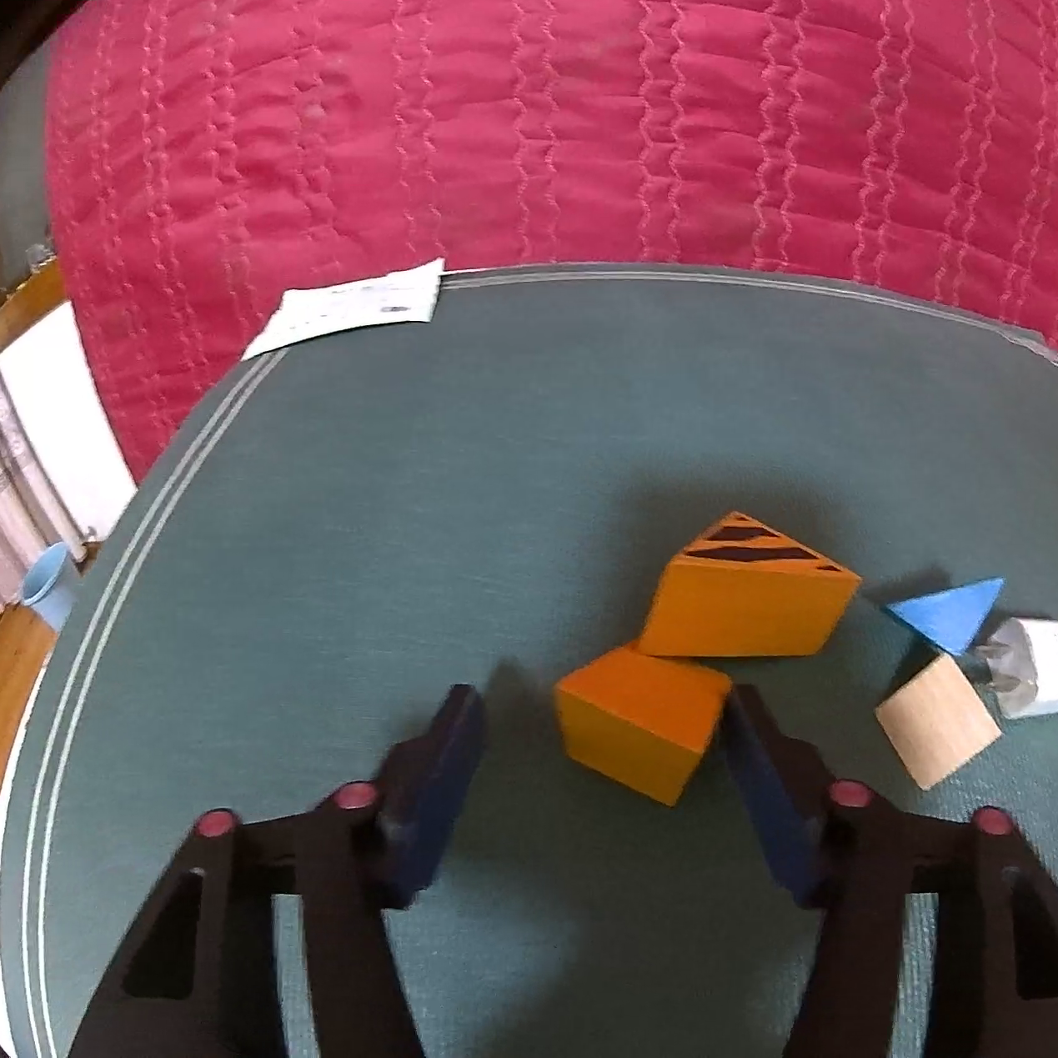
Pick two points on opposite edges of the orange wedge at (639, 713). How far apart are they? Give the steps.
Physical size ≈ 3.3 cm
Edges: (563, 677), (709, 747)
Size in the image = √((709 − 563)² + (747 − 677)²) = 162 px
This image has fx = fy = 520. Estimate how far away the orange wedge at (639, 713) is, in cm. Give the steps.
Depth = focal length × physical size / size in the image = 520 × 3.3 / 162 = 10.6 cm
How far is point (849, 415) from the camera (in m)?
0.235
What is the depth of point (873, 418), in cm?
23.5
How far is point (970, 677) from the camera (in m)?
0.138
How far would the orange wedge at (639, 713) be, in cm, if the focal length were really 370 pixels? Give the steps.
Depth = focal length × physical size / size in the image = 370 × 3.3 / 162 = 7.5 cm
